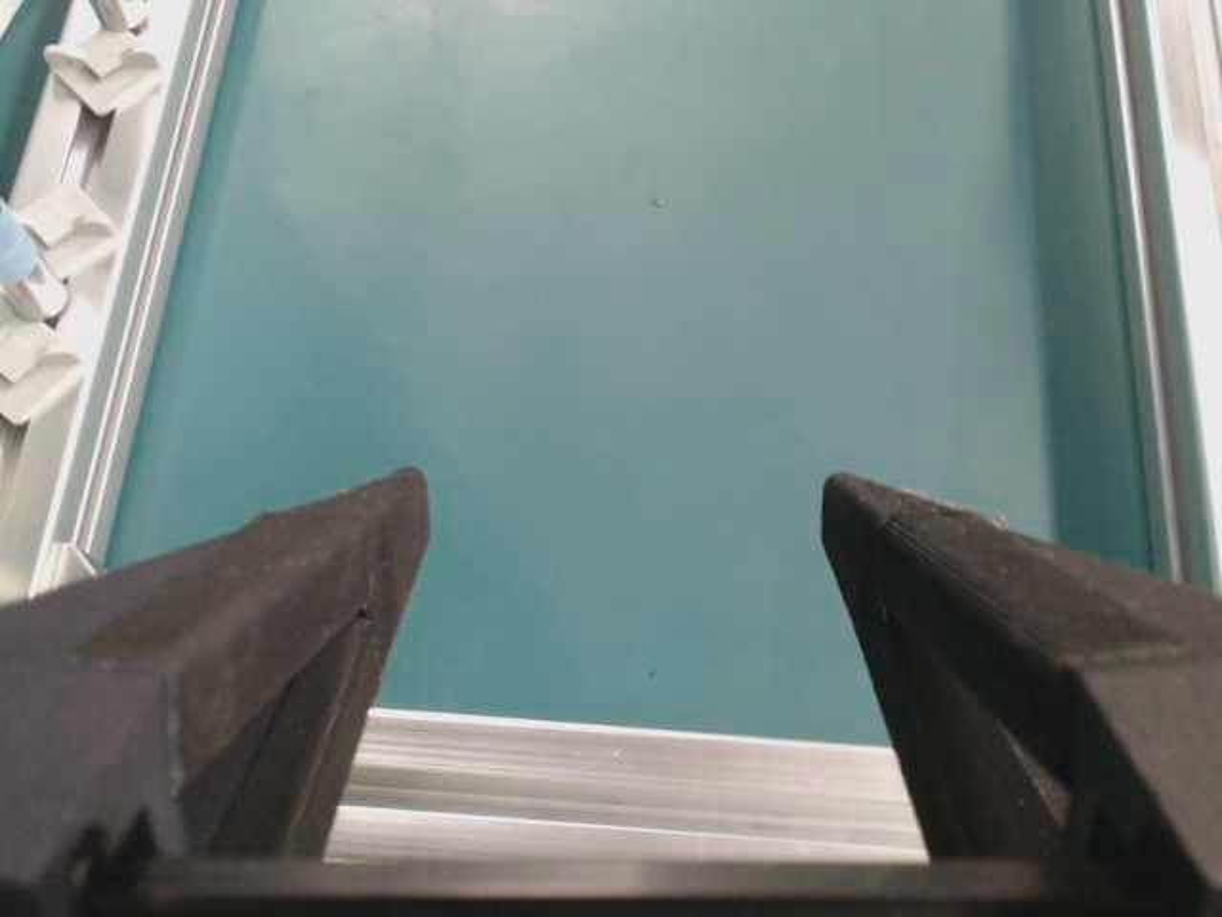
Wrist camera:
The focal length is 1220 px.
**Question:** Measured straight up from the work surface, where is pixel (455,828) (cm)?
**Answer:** around 2.8 centimetres

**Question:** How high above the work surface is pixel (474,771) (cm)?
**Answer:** around 2.6 centimetres

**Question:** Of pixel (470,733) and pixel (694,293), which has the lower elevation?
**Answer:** pixel (694,293)

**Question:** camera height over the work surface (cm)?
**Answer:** around 26.7 centimetres

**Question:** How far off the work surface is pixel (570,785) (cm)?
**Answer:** around 2.6 centimetres

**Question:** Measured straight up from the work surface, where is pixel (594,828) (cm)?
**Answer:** around 2.8 centimetres

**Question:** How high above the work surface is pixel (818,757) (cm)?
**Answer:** around 2.7 centimetres

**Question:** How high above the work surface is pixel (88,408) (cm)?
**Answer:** around 2.5 centimetres

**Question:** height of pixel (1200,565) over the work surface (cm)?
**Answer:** around 1.6 centimetres

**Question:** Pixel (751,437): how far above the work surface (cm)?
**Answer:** around 0.0 centimetres

